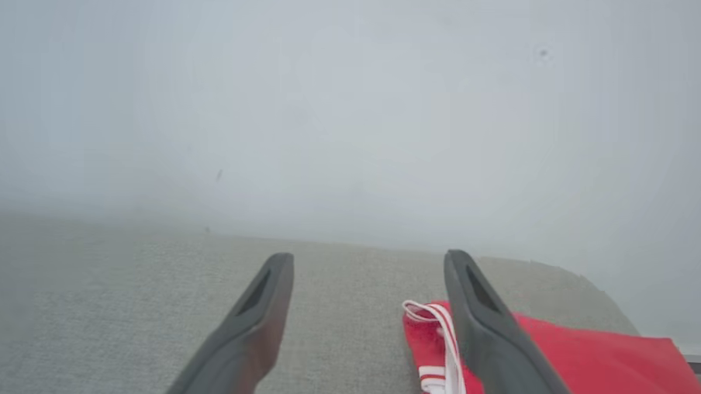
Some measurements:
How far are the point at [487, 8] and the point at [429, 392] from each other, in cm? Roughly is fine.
41

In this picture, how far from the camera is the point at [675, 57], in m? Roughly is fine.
0.44

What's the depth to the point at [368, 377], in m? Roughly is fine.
0.25

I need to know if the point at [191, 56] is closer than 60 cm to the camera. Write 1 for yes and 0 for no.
1

